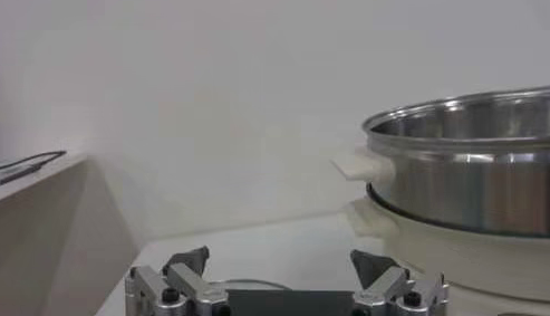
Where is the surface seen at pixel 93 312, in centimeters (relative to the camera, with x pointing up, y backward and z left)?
(-33.9, -78.8, 40.2)

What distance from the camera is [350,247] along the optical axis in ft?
1.928

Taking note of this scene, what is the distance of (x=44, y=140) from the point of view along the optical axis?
69.4 centimetres

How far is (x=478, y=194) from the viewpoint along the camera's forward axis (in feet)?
0.892

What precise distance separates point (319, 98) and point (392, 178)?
0.373 m

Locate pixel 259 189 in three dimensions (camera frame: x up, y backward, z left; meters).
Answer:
(-0.061, -0.719, 0.031)

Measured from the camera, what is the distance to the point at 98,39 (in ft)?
2.150

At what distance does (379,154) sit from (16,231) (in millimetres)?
762

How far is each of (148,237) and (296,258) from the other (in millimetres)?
333

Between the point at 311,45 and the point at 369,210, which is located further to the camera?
the point at 311,45

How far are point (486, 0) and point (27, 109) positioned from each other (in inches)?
33.77

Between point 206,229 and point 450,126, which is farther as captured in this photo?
point 206,229

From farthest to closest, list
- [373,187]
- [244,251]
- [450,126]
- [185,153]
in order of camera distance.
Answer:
[185,153]
[244,251]
[450,126]
[373,187]

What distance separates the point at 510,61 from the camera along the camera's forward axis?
2.192 feet

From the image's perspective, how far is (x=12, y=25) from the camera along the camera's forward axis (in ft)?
2.127

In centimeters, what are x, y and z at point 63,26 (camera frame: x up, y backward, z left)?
(23.5, -65.0, 38.1)

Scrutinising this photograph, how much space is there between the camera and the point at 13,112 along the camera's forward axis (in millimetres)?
682

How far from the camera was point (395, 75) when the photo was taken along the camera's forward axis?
0.674 m

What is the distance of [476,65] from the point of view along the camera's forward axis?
670 millimetres

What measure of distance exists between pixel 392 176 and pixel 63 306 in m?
0.792

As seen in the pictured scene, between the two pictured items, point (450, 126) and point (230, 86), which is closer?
point (450, 126)

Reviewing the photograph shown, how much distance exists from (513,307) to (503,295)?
0.034ft

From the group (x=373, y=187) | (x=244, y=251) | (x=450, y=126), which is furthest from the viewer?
(x=244, y=251)
